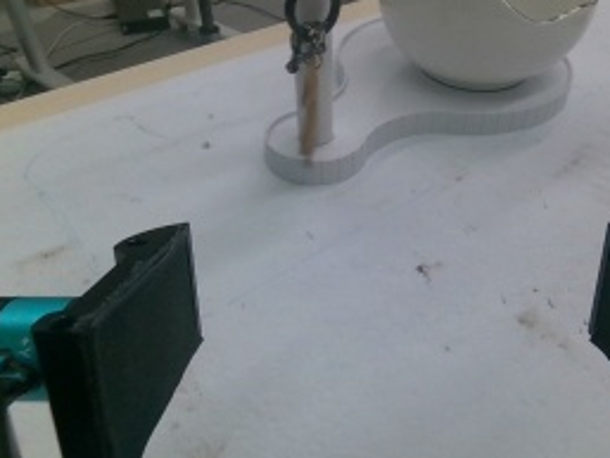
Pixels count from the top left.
closer: the surface at (428, 414) or the surface at (148, 326): The surface at (148, 326).
estimated depth of the surface at (164, 326): 9 cm.
the surface at (483, 84) depth estimate: 32 cm.
distance to the surface at (245, 176) minus distance to the surface at (350, 423): 11 cm.
estimated depth of the surface at (502, 442): 17 cm.
